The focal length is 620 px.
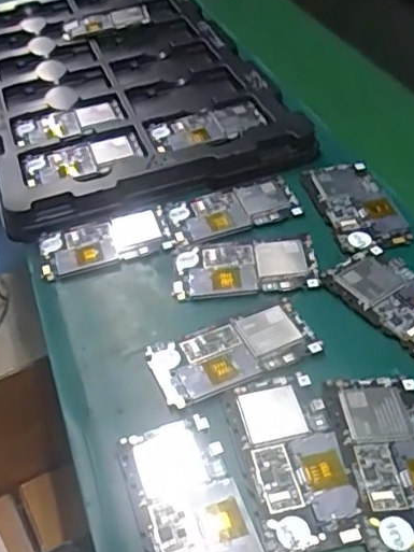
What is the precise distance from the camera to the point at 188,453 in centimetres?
41.5

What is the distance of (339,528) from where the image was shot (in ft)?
1.24

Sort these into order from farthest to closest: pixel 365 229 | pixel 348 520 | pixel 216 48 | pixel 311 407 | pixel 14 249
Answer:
pixel 14 249
pixel 216 48
pixel 365 229
pixel 311 407
pixel 348 520

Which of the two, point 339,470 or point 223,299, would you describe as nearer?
point 339,470

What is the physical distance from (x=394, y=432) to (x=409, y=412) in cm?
2.1

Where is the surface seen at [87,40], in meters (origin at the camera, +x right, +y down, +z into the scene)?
(-0.171, -0.336, 0.878)

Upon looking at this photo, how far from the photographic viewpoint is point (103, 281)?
558 mm

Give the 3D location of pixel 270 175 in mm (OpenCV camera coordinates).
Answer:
(65, -103, 642)

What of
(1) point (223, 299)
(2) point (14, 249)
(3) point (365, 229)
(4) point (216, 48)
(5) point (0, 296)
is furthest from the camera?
(5) point (0, 296)

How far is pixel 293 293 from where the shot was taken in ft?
1.72

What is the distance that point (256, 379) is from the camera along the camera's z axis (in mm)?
457

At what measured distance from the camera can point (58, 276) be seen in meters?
0.56

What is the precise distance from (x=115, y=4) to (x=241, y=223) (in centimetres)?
58.8

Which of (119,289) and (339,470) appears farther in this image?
(119,289)

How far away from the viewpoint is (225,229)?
0.58m

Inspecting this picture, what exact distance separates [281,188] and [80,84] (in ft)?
1.15

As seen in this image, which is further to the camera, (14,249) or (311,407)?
(14,249)

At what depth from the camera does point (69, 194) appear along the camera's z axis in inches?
23.70

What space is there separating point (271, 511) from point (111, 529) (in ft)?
0.34

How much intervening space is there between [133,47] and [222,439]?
0.60 meters

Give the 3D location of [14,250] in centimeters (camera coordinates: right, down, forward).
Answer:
(-37.4, -5.0, 117.9)

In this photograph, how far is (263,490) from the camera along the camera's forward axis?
15.73 inches

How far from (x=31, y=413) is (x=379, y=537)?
602 millimetres
